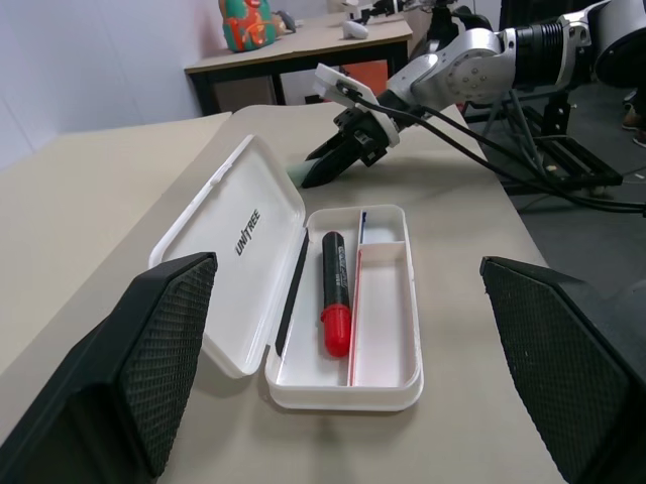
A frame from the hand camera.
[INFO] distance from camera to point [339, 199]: 40.5 cm
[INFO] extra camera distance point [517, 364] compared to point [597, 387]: 2.4 cm
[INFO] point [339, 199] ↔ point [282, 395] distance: 23.1 cm
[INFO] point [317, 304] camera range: 27.9 cm
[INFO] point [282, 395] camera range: 21.7 cm
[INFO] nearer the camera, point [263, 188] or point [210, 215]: point [210, 215]
